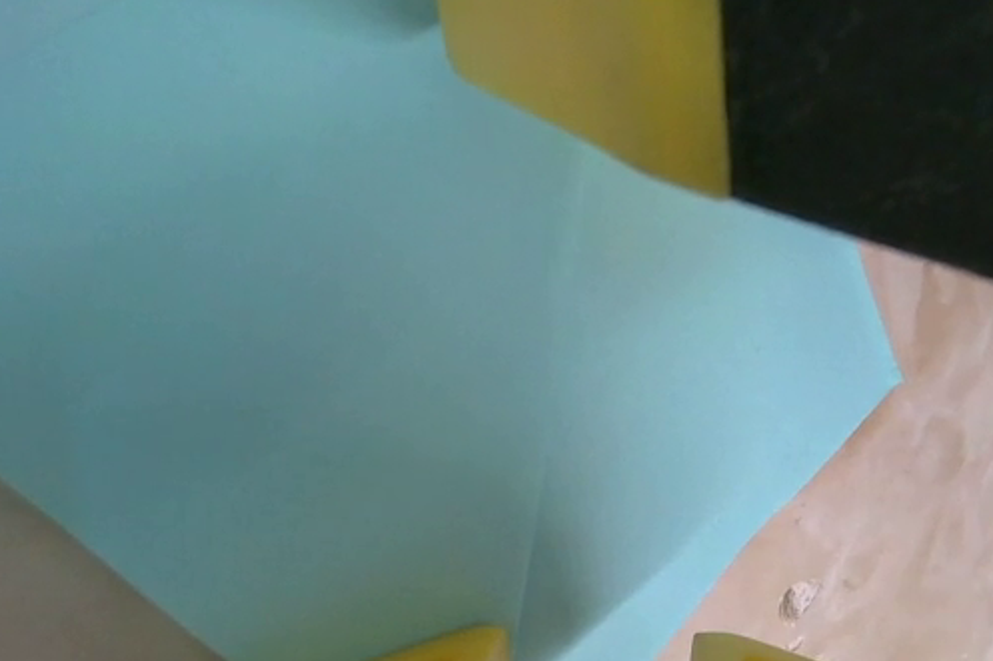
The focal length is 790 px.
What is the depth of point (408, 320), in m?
0.080
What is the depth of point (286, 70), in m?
0.068
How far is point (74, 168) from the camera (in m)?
0.061
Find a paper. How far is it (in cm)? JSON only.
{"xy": [372, 368], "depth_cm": 7.8}
